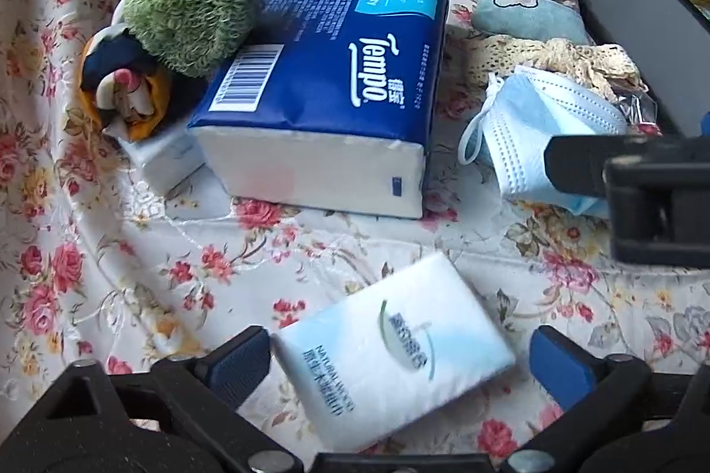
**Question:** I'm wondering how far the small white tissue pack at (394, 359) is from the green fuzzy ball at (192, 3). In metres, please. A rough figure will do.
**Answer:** About 0.15 m.

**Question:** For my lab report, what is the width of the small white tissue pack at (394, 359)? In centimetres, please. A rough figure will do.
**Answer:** Just about 5 cm.

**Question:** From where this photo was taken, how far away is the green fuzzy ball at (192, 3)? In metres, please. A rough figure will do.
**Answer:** The depth is 0.14 m.

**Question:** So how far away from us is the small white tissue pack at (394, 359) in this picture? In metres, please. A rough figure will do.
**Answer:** I'd say 0.14 m.

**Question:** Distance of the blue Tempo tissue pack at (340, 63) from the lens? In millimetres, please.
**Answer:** About 163 mm.

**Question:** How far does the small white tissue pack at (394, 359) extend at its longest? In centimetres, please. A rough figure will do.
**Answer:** I'd say 7 cm.

